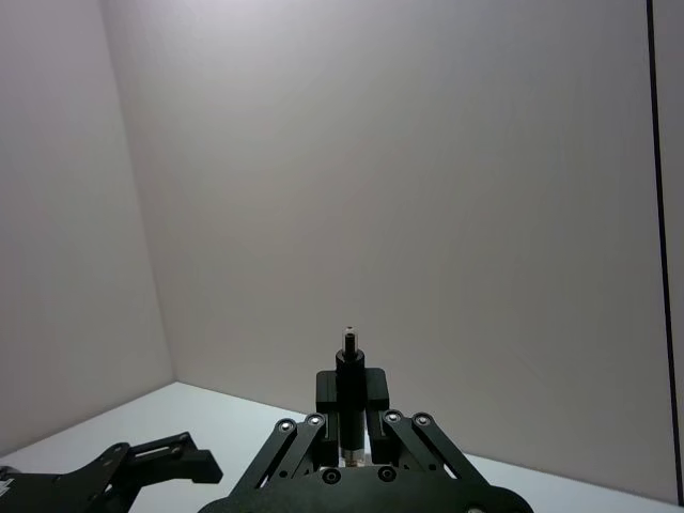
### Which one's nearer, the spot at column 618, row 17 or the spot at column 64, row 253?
The spot at column 618, row 17 is closer to the camera.

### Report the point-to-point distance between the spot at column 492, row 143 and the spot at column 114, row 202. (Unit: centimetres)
That's roughly 75.2 cm.

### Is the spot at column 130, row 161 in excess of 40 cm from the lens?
Yes

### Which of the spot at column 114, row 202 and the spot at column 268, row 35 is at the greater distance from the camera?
That would be the spot at column 114, row 202.

